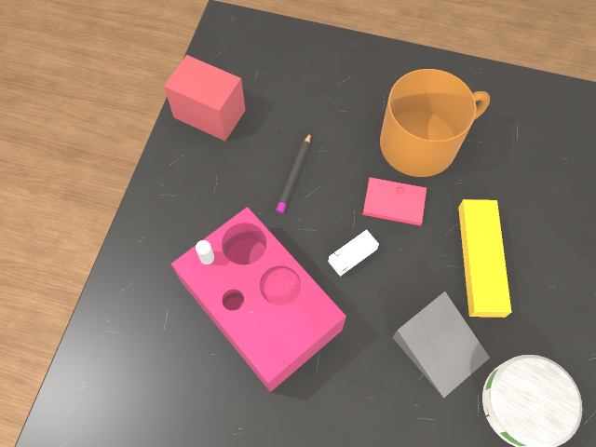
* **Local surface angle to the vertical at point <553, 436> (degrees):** 89 degrees
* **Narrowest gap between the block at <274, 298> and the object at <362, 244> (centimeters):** 3.8 centimetres
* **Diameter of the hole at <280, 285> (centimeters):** 4.0 centimetres
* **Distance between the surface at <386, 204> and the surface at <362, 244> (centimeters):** 6.1 centimetres
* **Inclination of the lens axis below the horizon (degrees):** 66 degrees
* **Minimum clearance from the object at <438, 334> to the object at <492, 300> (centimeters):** 1.3 centimetres
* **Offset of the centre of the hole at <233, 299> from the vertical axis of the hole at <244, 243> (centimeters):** 5.8 centimetres
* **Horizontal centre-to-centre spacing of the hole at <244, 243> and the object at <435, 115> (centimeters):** 24.8 centimetres
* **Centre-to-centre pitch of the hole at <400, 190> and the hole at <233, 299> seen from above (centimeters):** 22.7 centimetres
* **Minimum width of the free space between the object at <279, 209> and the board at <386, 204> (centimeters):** 7.8 centimetres
